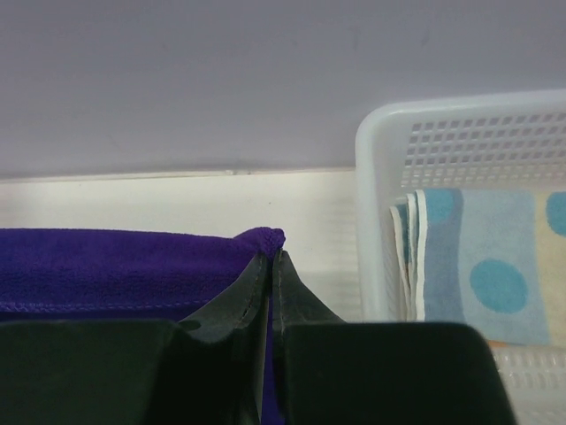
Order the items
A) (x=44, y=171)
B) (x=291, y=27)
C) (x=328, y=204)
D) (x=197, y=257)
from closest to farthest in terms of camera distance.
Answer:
(x=197, y=257), (x=291, y=27), (x=328, y=204), (x=44, y=171)

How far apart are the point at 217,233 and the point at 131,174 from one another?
0.14 meters

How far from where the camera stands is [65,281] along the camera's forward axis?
15.8cm

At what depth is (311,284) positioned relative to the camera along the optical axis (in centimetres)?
34.3

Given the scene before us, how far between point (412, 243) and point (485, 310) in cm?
7.6

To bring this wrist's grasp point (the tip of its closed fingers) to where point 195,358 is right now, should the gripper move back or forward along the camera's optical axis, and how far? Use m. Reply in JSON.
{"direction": "back", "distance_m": 0.108}

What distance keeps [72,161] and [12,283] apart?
28.1cm

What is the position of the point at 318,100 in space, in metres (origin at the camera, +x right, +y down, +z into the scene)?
(0.029, -0.097, 0.296)

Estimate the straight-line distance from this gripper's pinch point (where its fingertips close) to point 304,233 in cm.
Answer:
21.8

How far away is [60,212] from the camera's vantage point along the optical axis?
41.2cm

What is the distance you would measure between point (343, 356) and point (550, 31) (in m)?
0.30

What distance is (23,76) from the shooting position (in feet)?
0.91

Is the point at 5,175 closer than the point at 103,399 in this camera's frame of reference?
No

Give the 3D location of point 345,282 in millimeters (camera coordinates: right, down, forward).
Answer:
(59, 65, 340)

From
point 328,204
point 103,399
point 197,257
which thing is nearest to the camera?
point 103,399

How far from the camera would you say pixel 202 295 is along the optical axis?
15.6 cm

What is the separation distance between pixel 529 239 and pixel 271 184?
251 millimetres

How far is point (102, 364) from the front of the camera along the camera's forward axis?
3.2 centimetres

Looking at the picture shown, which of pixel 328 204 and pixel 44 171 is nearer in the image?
pixel 328 204

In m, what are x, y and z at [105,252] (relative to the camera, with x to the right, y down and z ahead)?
(-0.083, 0.017, 0.161)

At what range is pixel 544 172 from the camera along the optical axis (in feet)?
1.08

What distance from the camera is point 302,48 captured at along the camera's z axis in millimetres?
248

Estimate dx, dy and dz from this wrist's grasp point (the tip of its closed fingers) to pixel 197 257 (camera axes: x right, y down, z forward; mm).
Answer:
(-35, 0, 13)

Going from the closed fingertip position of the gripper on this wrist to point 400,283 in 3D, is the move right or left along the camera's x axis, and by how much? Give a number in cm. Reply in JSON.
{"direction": "right", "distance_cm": 10.3}

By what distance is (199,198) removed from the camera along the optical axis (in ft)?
1.30

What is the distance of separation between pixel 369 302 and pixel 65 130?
0.33 m
